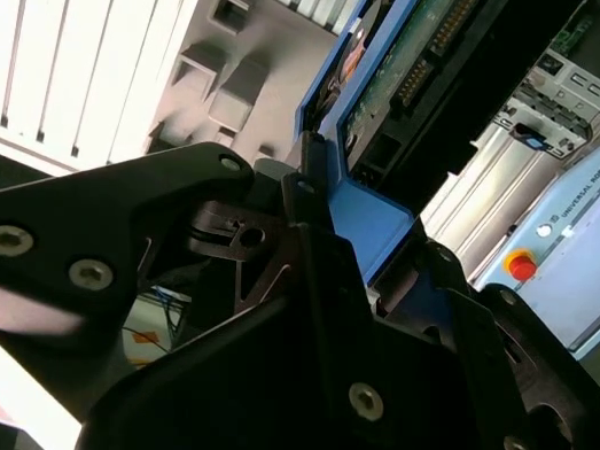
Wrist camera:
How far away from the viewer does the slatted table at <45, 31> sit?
46.5 cm
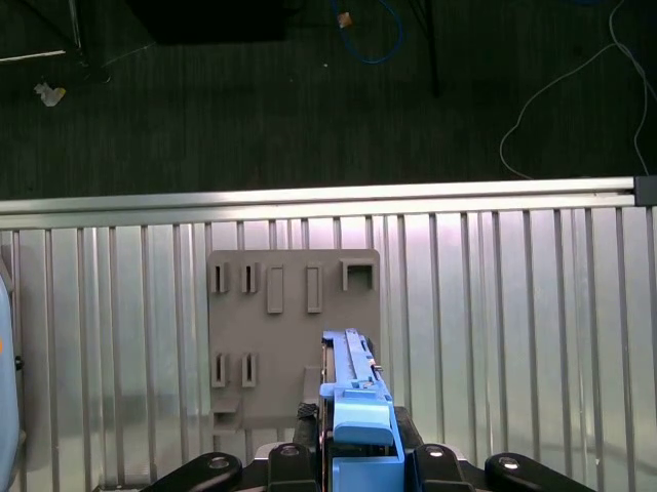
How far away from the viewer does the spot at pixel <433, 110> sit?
133.8 cm
